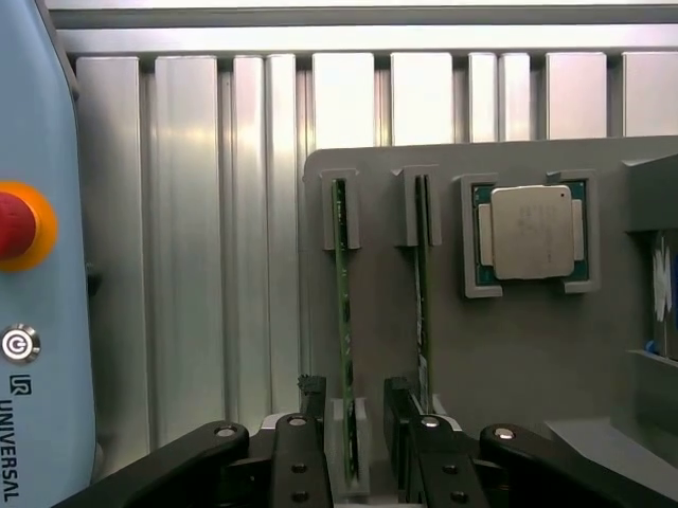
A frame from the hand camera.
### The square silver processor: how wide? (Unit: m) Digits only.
0.04

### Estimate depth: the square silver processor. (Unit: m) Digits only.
0.19

